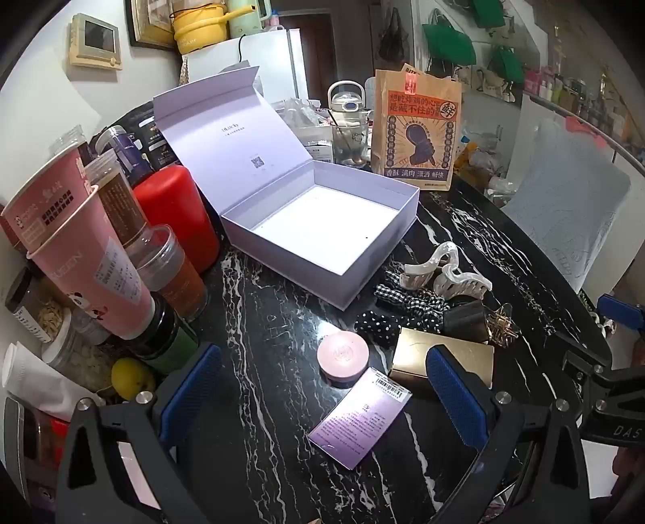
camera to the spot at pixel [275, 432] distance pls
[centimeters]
19.8
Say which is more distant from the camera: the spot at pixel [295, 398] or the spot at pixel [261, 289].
spot at pixel [261, 289]
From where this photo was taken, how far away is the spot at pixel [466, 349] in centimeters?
19.5
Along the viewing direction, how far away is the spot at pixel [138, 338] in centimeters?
18.7
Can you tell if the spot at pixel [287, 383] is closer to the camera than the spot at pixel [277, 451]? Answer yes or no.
no
